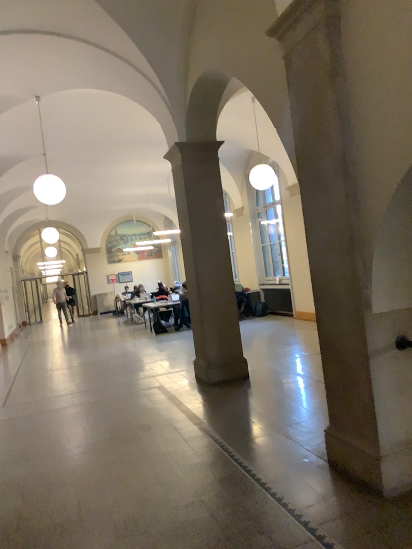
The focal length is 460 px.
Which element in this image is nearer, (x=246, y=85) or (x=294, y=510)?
(x=294, y=510)

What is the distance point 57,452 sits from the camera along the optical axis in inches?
167

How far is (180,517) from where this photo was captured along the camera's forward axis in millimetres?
2877

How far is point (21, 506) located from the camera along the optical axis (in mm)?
3303

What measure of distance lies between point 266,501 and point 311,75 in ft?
9.28

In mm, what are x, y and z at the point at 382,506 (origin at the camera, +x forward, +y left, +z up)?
(2766, -1075, -1445)

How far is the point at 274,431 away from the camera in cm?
411

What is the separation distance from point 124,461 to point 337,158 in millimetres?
2942

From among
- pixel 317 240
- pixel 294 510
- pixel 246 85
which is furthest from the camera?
pixel 246 85

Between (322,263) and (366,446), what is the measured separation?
124 centimetres

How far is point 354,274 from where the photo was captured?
2.96 meters

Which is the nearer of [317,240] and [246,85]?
[317,240]

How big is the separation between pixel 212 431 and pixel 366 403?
1713 millimetres

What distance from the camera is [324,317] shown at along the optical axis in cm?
325

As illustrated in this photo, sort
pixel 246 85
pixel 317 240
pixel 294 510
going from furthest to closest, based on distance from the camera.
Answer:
pixel 246 85
pixel 317 240
pixel 294 510

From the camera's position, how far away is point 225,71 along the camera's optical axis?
4676 mm

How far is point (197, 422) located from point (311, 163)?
9.01ft

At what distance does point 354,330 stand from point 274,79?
2.13 m

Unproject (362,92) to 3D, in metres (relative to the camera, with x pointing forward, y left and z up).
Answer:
(2.75, -0.95, 1.07)

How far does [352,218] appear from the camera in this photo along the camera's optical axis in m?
2.92

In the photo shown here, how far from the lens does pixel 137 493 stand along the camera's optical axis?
326cm

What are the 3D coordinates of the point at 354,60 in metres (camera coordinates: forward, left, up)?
(2.80, -0.92, 1.28)
